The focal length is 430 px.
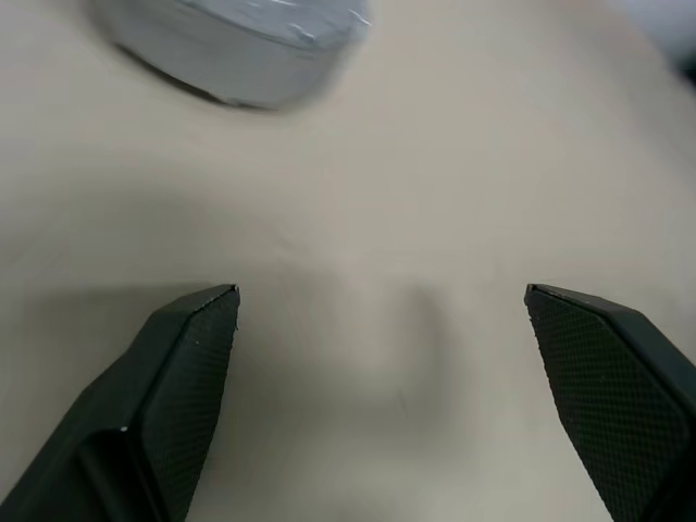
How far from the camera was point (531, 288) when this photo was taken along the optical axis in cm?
10.0

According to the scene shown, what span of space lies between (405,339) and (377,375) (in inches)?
0.67

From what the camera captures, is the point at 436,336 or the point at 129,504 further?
the point at 436,336

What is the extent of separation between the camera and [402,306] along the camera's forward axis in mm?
136

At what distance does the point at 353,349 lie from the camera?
119mm

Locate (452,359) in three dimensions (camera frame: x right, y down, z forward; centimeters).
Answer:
(3.3, 3.0, 13.3)

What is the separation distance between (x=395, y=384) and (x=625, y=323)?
6.2 cm

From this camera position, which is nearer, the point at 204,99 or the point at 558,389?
the point at 558,389

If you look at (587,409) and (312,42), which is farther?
(312,42)

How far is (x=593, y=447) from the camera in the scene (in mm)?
74

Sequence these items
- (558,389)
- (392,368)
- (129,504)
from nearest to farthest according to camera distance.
(129,504)
(558,389)
(392,368)

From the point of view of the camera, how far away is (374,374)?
0.383 ft

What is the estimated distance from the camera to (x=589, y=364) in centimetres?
7.5

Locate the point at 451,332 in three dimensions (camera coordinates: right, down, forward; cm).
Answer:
(3.3, 2.2, 13.8)

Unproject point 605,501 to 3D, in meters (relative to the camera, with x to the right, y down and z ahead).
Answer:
(0.043, 0.040, 0.071)

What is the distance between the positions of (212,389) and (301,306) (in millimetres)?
42

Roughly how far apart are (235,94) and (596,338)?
0.12 meters

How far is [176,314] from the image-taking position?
73 mm

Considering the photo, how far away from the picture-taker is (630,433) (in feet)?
0.21

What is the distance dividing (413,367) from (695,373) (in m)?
0.07

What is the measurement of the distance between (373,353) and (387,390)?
0.035ft

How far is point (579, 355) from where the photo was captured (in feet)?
0.26

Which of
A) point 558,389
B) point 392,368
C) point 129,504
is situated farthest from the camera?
point 392,368
